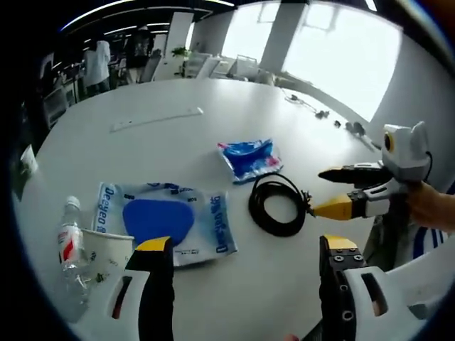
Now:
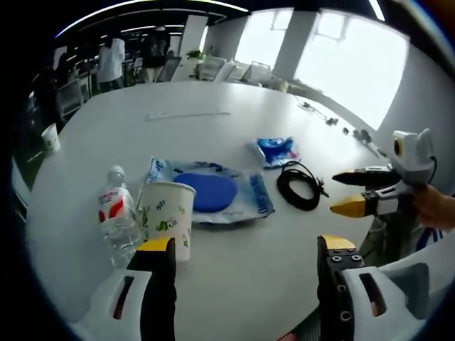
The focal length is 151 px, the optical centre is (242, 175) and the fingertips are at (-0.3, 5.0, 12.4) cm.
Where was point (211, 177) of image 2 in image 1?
[165, 203]
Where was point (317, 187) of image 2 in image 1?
[302, 204]
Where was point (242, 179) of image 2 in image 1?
[201, 203]
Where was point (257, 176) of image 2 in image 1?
[220, 198]
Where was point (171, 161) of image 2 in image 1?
[121, 186]
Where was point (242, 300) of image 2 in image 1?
out of view
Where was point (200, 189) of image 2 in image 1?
[151, 220]
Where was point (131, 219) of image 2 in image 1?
[82, 260]
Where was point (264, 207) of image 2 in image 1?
[223, 245]
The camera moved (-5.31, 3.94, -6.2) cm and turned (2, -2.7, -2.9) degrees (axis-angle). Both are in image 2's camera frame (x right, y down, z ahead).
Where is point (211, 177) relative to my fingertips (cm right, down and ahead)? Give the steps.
In image 1: (165, 203)
Lens distortion: too large to triangulate
Depth ≈ 26.2 cm
Right of the camera = (x - centre x) * depth / focal length = (211 - 242) * 26.2 / 151 = -5.4 cm
Down from the camera = (y - centre y) * depth / focal length = (177 - 175) * 26.2 / 151 = 0.3 cm
From the fingertips = (right, down, depth) - fingertips = (-5.4, 0.3, 26.2) - (-0.3, 5.0, 12.4) = (-5.1, -4.7, 13.8) cm
Between the fingers? no
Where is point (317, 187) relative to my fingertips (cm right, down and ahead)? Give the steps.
In image 1: (302, 204)
Lens distortion: small
With the camera's turn undone = (302, 204) rotated by (-2, 2.7, 2.9) degrees = (309, 213)
Shift in y = 213 - 187 = 26 px
Pixels from centre = 213 - 175 = 38 px
Depth = (focal length * move down - pixels from centre * move ahead) / shift = (151 * 3.94 - 38 * (-6.2)) / 26 = (594.94 - (-235.6)) / 26 = 830.54 / 26 = 31.9 cm
Right of the camera ≈ 17.4 cm
Down from the camera ≈ 2.9 cm
From the fingertips = (right, down, depth) - fingertips = (17.4, 2.9, 31.9) - (-0.3, 5.0, 12.4) = (17.7, -2.1, 19.5) cm
Between the fingers? no
